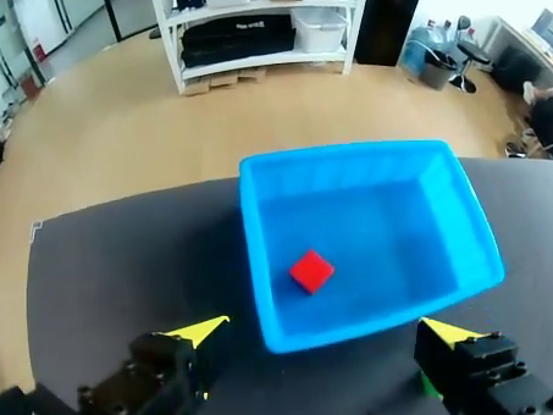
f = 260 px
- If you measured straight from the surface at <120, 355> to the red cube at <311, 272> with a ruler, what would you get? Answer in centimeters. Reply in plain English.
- 24.1cm
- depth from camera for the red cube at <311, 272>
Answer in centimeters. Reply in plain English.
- The red cube at <311, 272> sits about 21.7cm away.
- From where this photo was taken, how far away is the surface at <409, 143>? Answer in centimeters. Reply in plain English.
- Somewhere near 23.5cm.
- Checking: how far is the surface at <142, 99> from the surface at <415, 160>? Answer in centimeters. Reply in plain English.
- approx 183.4cm
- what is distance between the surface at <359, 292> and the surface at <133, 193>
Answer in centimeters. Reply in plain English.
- About 124.0cm apart.
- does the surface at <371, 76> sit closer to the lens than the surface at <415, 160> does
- nope
